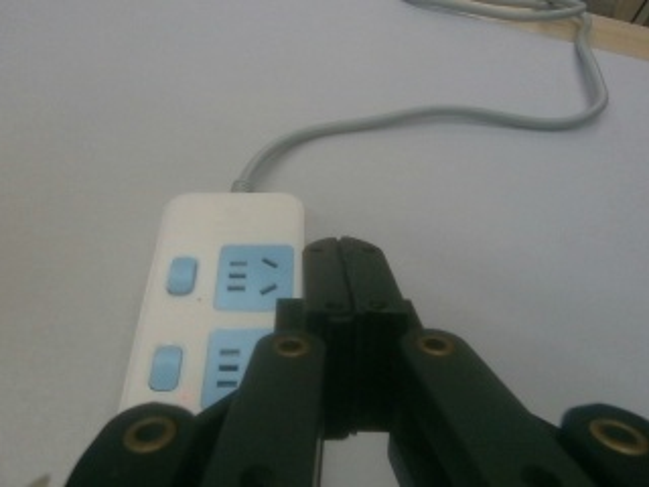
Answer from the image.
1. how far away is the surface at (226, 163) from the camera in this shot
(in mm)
273mm
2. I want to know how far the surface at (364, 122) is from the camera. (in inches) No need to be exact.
11in
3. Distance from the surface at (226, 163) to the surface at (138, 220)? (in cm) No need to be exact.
6cm
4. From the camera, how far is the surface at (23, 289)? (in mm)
220mm
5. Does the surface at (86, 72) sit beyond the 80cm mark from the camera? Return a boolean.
false
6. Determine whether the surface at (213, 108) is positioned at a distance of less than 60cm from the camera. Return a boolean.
true
